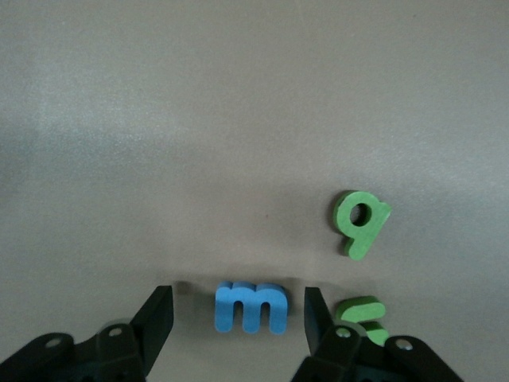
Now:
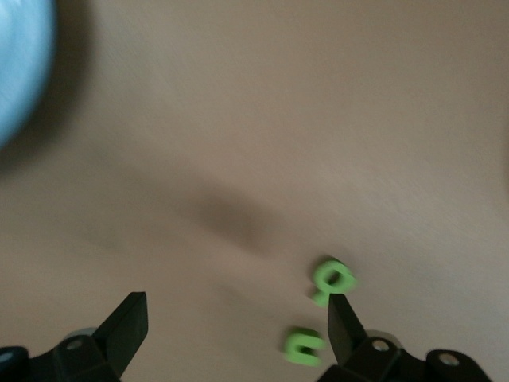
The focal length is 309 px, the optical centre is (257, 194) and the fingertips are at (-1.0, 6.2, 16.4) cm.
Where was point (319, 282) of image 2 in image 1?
[344, 227]
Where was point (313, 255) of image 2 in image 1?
[328, 195]
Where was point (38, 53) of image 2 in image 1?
out of view
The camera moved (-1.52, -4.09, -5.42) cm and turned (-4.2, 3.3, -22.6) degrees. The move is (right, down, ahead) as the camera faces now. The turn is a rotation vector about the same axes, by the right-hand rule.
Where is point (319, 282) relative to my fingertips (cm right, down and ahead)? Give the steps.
Match in image 1: (344, 227)
Lens distortion: small
Without the rotation = (344, 227) rotated by (4.2, -3.3, 22.6) degrees = (310, 231)
Shift in y = 231 - 282 = -51 px
Pixels from centre = 231 - 194 = 37 px
Depth = (focal length * move down - pixels from centre * move ahead) / shift = (309 * (-4.09) - 37 * (-5.42)) / (-51) = (-1263.81 - (-200.54)) / (-51) = -1063.27 / (-51) = 20.8 cm
Right of the camera = (x - centre x) * depth / focal length = (319 - 257) * 20.8 / 309 = 4.2 cm
Down from the camera = (y - centre y) * depth / focal length = (282 - 194) * 20.8 / 309 = 5.9 cm
From the fingertips = (right, down, depth) - fingertips = (4.2, 5.9, 20.8) - (-1.0, 6.2, 16.4) = (5.2, -0.3, 4.4) cm
Would closing now pinch that exact spot? no
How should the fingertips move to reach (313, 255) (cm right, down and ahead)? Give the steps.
Match in image 1: (328, 195)
Lens distortion: small
Without the rotation = (328, 195) rotated by (4.2, -3.3, 22.6) degrees = (309, 196)
Shift in y = 196 - 255 = -59 px
Pixels from centre = 196 - 194 = 2 px
Depth = (focal length * move down - pixels from centre * move ahead) / shift = (309 * (-4.09) - 2 * (-5.42)) / (-59) = (-1263.81 - (-10.84)) / (-59) = -1252.97 / (-59) = 21.2 cm
Right of the camera = (x - centre x) * depth / focal length = (313 - 257) * 21.2 / 309 = 3.8 cm
Down from the camera = (y - centre y) * depth / focal length = (255 - 194) * 21.2 / 309 = 4.2 cm
From the fingertips = (right, down, depth) - fingertips = (3.8, 4.2, 21.2) - (-1.0, 6.2, 16.4) = (4.8, -2.0, 4.8) cm
Would closing now pinch that exact spot? no
